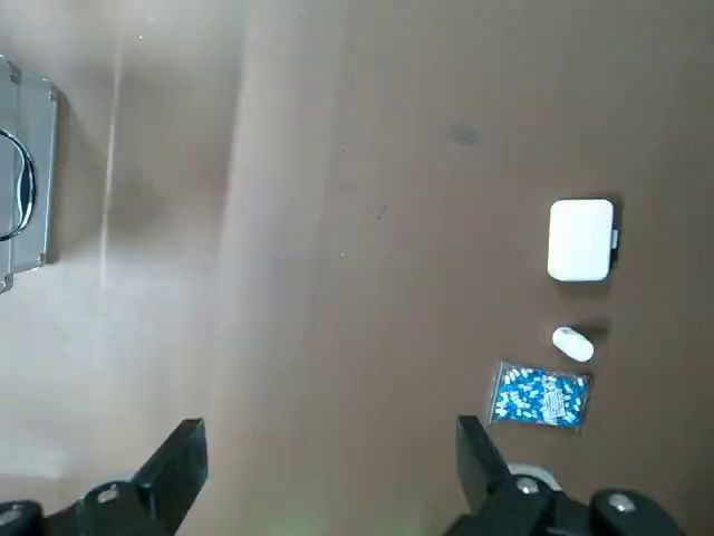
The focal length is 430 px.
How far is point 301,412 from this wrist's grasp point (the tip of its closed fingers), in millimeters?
517

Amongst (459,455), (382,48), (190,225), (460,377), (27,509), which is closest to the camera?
(27,509)

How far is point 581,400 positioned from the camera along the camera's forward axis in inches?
24.98

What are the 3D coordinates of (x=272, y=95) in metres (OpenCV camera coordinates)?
(-0.113, -0.229, 0.566)

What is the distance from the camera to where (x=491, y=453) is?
4.47 inches

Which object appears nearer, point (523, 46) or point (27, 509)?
point (27, 509)

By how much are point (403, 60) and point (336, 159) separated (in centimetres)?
15.3

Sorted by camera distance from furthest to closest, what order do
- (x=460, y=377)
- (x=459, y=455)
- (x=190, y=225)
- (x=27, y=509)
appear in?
(x=460, y=377) > (x=190, y=225) > (x=459, y=455) > (x=27, y=509)

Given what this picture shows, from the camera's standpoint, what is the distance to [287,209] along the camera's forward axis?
0.591m

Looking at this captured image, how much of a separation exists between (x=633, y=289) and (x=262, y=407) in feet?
1.849

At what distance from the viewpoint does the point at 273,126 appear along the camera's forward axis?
1.878 ft

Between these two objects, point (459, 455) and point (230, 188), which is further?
point (230, 188)

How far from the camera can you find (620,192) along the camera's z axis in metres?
0.590

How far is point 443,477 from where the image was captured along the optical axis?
0.660 m

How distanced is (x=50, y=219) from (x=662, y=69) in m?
0.846

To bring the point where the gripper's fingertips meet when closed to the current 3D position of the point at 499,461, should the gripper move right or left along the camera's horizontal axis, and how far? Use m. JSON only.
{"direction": "right", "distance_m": 0.045}

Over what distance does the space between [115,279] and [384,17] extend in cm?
50.9

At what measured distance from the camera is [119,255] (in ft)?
1.973

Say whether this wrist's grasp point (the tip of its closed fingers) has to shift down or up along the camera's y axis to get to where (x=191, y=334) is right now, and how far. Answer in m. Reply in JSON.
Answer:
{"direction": "down", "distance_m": 0.038}

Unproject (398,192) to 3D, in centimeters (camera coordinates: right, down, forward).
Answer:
(5.5, -10.5, 58.9)

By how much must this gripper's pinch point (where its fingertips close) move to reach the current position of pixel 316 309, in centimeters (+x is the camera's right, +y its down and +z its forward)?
(-5.1, 0.2, 46.0)

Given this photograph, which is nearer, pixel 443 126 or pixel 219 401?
pixel 443 126

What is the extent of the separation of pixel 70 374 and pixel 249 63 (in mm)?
514

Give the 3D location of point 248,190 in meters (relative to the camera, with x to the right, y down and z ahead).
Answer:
(-0.150, -0.108, 0.587)

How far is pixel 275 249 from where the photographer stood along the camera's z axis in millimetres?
601

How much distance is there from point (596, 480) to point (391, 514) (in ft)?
1.056

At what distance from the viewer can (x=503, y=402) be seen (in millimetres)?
635
